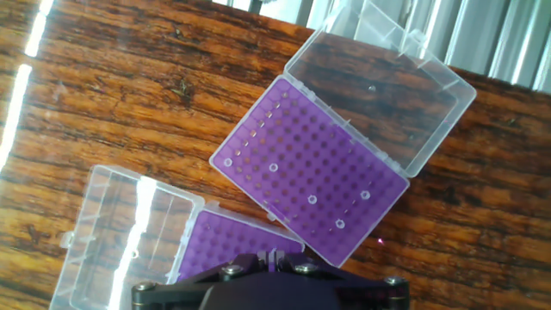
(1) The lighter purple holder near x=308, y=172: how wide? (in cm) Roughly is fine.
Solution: Close to 8 centimeters.
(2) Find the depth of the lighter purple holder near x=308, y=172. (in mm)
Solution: Maybe 278 millimeters.
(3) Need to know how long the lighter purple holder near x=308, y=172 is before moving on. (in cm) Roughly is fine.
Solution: I make the lighter purple holder near x=308, y=172 about 12 centimeters.
